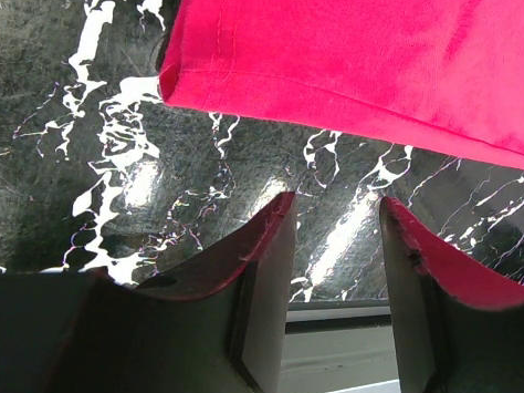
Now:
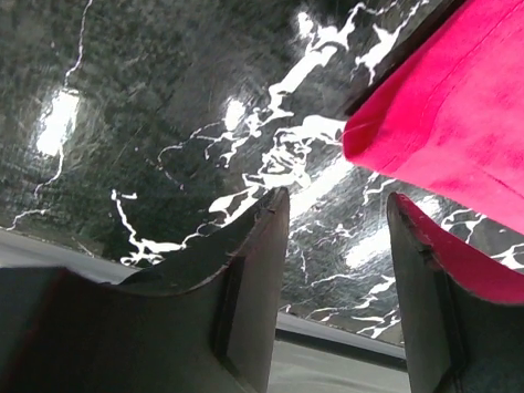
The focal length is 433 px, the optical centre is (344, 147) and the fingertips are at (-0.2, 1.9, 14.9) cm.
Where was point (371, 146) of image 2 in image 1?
[180, 82]
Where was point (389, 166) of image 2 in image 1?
[210, 100]
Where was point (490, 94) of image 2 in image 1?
[275, 8]
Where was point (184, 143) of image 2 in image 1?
[9, 147]
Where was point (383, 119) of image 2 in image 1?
[180, 53]
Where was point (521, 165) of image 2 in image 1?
[338, 70]
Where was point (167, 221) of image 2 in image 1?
[34, 243]
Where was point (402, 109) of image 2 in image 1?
[195, 39]
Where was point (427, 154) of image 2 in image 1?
[243, 80]
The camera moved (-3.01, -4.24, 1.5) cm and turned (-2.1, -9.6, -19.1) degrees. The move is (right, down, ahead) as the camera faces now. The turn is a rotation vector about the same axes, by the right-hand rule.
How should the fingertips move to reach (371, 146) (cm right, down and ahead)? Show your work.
Match in image 1: (180, 82)
Lens distortion: small
Corrected for the turn = (180, 82) rotated by (2.1, 9.6, 19.1) degrees = (288, 32)
Parallax in y = 32 - 146 = -114 px
Pixels from centre = 32 - 147 = -115 px
Depth = (focal length * move down - pixels from centre * move ahead) / parallax = (433 * (-4.24) - (-115) * 1.5) / (-114) = (-1835.92 - (-172.5)) / (-114) = -1663.42 / (-114) = 14.6 cm
Right of the camera = (x - centre x) * depth / focal length = (371 - 344) * 14.6 / 433 = 0.9 cm
Down from the camera = (y - centre y) * depth / focal length = (146 - 147) * 14.6 / 433 = 0.0 cm
From the fingertips = (right, down, depth) - fingertips = (0.9, 0.0, 14.6) - (-0.2, 1.9, 14.9) = (1.1, -1.9, -0.3) cm
Between the fingers? maybe
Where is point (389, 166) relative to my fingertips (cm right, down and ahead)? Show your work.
Match in image 1: (210, 100)
Lens distortion: small
Corrected for the turn = (210, 100) rotated by (2.1, 9.6, 19.1) degrees = (309, 57)
Parallax in y = 57 - 166 = -109 px
Pixels from centre = 57 - 147 = -90 px
Depth = (focal length * move down - pixels from centre * move ahead) / parallax = (433 * (-4.24) - (-90) * 1.5) / (-109) = (-1835.92 - (-135)) / (-109) = -1700.92 / (-109) = 15.6 cm
Right of the camera = (x - centre x) * depth / focal length = (389 - 344) * 15.6 / 433 = 1.6 cm
Down from the camera = (y - centre y) * depth / focal length = (166 - 147) * 15.6 / 433 = 0.7 cm
From the fingertips = (right, down, depth) - fingertips = (1.6, 0.7, 15.6) - (-0.2, 1.9, 14.9) = (1.8, -1.2, 0.7) cm
Between the fingers? maybe
